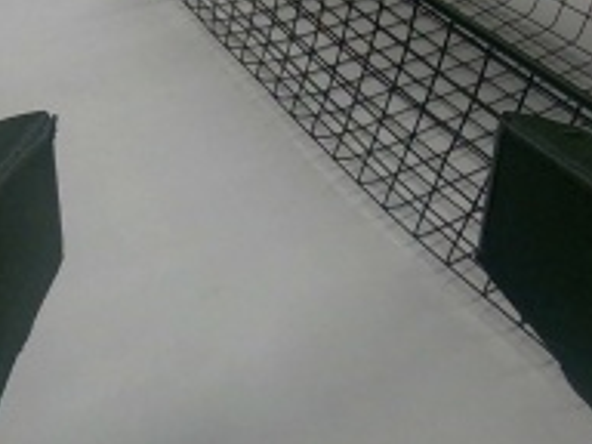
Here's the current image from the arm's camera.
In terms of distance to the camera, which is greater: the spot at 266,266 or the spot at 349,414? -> The spot at 266,266
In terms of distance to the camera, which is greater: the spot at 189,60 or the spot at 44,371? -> The spot at 189,60
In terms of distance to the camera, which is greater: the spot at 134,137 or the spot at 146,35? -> The spot at 146,35
